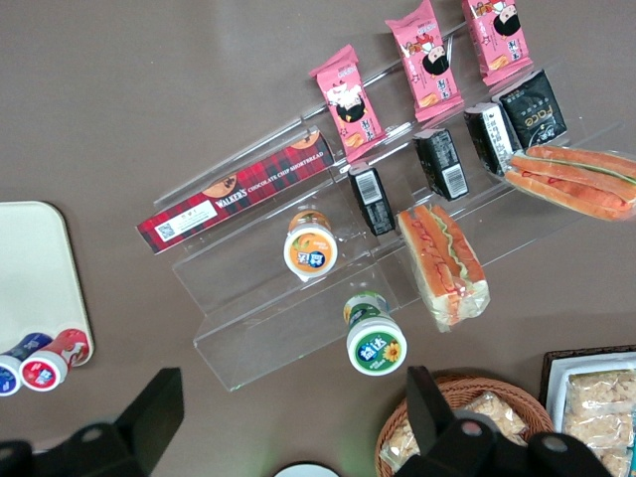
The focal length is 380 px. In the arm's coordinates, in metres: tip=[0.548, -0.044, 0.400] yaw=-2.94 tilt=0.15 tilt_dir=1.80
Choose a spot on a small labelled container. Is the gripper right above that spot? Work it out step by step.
Small labelled container: pixel (310, 252)
Going straight down, the gripper lands at: (312, 224)
Error right in the picture ≈ -0.002 m
Error up in the picture ≈ -0.026 m
Picture right, in the arm's axes = (cos(yaw), sin(yaw)) = (cos(-2.94), sin(-2.94)) = (-0.980, -0.200)
Picture up, in the arm's axes = (-sin(yaw), cos(yaw)) = (0.200, -0.980)
Move = error right × picture right + error up × picture up = -0.002 × (-0.980, -0.200) + (-0.026) × (0.200, -0.980) = (-0.003, 0.026) m
New position = tip + move = (0.548, -0.044) + (-0.003, 0.026) = (0.545, -0.018) m
Length of the move = √((-0.003)² + 0.026²) = 0.026 m
Lined up (within 0.02 m)? 0.026 ≥ 0.02, so no
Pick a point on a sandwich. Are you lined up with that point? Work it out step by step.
Sandwich: pixel (447, 268)
Going straight down, the gripper lands at: (312, 224)
Error right in the picture ≈ 0.119 m
Error up in the picture ≈ -0.025 m
Picture right, in the arm's axes = (cos(yaw), sin(yaw)) = (cos(-2.94), sin(-2.94)) = (-0.980, -0.200)
Picture up, in the arm's axes = (-sin(yaw), cos(yaw)) = (0.200, -0.980)
Move = error right × picture right + error up × picture up = 0.119 × (-0.980, -0.200) + (-0.025) × (0.200, -0.980) = (-0.122, 0.001) m
New position = tip + move = (0.548, -0.044) + (-0.122, 0.001) = (0.426, -0.043) m
Length of the move = √((-0.122)² + 0.001²) = 0.122 m
Lined up (within 0.02 m)? 0.122 ≥ 0.02, so no
